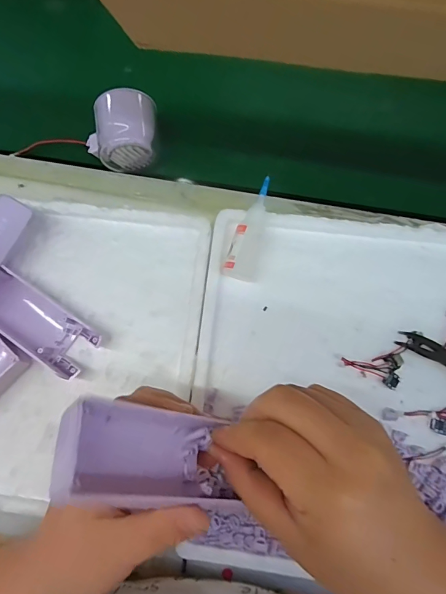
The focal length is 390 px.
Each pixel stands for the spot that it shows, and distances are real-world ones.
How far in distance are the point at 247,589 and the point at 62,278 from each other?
0.279 meters

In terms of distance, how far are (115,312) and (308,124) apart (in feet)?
1.022

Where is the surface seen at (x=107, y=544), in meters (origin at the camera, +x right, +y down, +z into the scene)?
(-0.060, 0.129, 0.203)

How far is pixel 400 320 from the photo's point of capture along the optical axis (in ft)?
1.071

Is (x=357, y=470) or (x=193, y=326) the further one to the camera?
(x=193, y=326)

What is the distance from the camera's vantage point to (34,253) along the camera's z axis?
34.4 cm

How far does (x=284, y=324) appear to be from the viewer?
12.96 inches

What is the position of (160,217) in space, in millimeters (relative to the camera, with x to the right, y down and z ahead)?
(-57, -71, 346)

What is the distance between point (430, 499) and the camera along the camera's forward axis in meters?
0.292

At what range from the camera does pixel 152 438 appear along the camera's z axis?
223mm

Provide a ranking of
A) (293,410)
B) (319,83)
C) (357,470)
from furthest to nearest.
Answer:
(319,83) > (293,410) > (357,470)

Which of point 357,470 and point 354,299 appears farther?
point 354,299

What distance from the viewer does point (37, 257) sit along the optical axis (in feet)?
1.128

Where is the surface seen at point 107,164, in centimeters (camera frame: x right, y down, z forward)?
(-11.1, -12.8, 36.7)

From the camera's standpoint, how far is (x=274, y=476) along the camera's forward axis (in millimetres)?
182

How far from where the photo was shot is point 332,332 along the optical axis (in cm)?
32.5

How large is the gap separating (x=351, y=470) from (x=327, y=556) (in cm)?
3.9

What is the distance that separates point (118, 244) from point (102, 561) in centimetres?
23.7

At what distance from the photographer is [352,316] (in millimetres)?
328

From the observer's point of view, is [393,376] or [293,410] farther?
[393,376]

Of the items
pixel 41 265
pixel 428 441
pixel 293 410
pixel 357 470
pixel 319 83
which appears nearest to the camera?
pixel 357 470

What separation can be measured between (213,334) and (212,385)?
0.135 feet

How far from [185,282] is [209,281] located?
2.1 centimetres
